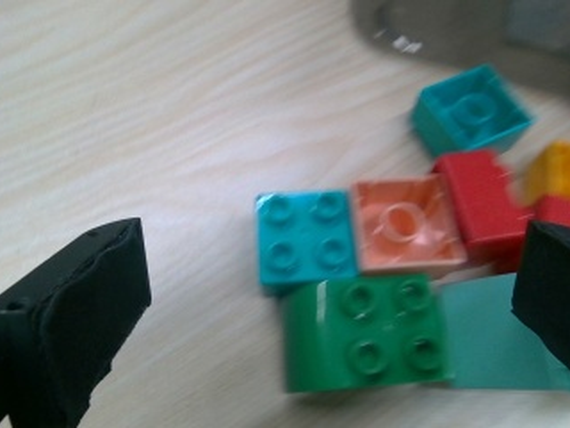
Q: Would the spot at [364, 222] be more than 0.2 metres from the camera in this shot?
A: no
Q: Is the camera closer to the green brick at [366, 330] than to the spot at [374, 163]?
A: yes
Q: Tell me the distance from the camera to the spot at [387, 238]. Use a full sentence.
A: The camera depth at the spot at [387, 238] is 0.126 metres.
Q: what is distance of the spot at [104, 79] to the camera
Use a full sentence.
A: The spot at [104, 79] has a depth from the camera of 0.186 metres.
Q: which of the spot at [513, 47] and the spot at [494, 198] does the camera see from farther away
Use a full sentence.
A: Comparing the spot at [494, 198] and the spot at [513, 47], the more distant object is the spot at [513, 47].
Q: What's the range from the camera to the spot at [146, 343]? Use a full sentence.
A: In this image, the depth of the spot at [146, 343] is roughly 0.135 metres.
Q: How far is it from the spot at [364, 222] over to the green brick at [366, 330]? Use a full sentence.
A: The distance from the spot at [364, 222] to the green brick at [366, 330] is 0.035 metres.
